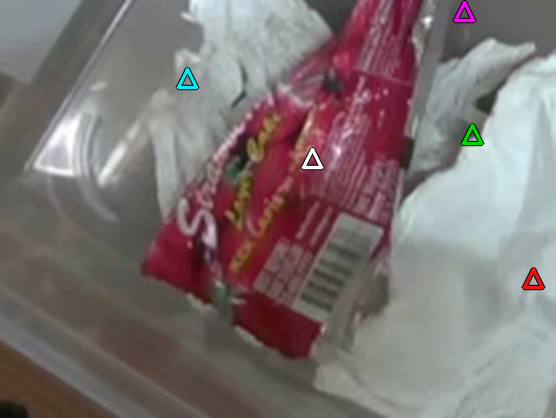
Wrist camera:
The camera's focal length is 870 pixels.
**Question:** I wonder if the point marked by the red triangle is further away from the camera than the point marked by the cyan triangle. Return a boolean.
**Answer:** false

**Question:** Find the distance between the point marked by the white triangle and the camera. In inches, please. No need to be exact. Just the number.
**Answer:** 11

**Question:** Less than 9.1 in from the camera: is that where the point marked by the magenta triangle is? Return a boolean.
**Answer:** false

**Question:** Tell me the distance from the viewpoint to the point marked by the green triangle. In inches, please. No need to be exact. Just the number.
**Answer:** 10

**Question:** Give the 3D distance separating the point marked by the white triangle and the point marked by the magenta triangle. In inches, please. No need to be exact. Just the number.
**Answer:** 3

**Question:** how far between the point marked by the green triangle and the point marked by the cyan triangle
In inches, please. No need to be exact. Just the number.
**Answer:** 4

